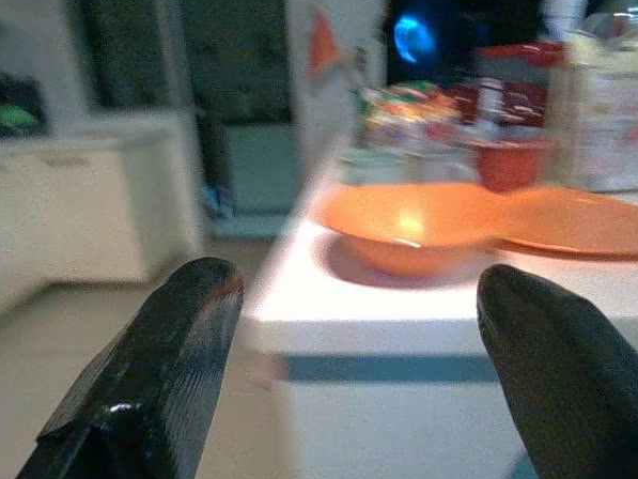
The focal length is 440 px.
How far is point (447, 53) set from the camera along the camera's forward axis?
2.752 feet

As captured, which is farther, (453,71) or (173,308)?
(453,71)

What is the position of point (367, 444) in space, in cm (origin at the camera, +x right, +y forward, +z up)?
(4.9, 43.6, -20.9)

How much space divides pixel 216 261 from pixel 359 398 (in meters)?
0.352

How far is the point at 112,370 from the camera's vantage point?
0.063 m

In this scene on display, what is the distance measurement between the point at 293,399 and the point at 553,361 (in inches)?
14.82

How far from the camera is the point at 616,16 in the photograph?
695mm

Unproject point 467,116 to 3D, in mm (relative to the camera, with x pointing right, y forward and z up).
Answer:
(257, 744, 214)

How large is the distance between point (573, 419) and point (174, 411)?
61 millimetres

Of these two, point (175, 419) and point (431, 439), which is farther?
point (431, 439)

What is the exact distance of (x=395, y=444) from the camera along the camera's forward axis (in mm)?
433

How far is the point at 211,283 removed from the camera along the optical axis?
85 mm

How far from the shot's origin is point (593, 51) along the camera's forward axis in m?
0.645

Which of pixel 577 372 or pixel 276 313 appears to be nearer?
pixel 577 372

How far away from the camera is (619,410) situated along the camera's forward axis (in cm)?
5.7

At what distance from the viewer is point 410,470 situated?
446mm

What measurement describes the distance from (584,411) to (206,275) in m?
0.069

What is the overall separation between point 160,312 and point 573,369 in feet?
0.221

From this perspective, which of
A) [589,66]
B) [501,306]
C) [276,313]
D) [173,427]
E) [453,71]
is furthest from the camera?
[453,71]

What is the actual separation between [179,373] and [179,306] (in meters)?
0.014

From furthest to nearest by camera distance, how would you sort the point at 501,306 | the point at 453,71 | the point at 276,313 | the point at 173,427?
the point at 453,71 → the point at 276,313 → the point at 501,306 → the point at 173,427

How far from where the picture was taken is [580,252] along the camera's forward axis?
0.409m

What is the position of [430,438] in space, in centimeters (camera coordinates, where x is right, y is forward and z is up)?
(11.1, 42.7, -19.9)
